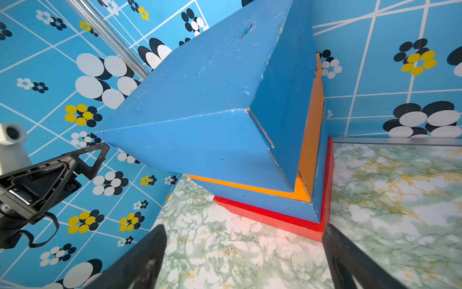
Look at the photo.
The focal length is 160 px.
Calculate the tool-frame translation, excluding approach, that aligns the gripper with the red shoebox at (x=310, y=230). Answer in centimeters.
right: 15.7; down: 24.2

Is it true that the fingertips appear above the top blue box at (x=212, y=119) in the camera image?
no

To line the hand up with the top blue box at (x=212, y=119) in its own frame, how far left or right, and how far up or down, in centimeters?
left: 2.1; up: 4.8

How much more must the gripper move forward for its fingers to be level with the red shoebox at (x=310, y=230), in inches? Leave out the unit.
7.1

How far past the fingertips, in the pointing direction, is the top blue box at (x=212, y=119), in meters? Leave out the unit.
0.051

